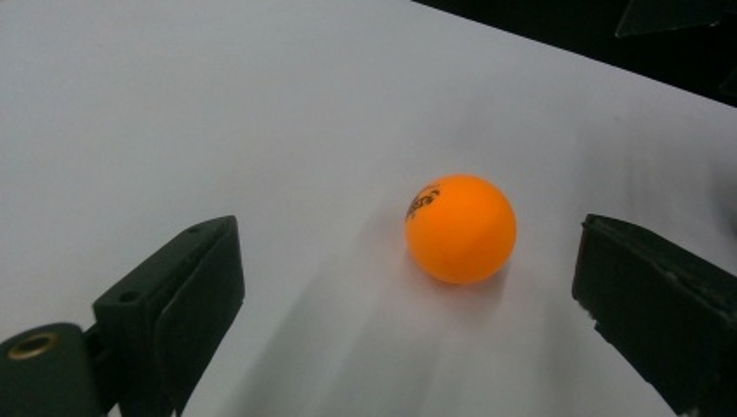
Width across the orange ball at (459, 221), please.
~3.7 cm
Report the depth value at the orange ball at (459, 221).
~12.4 cm
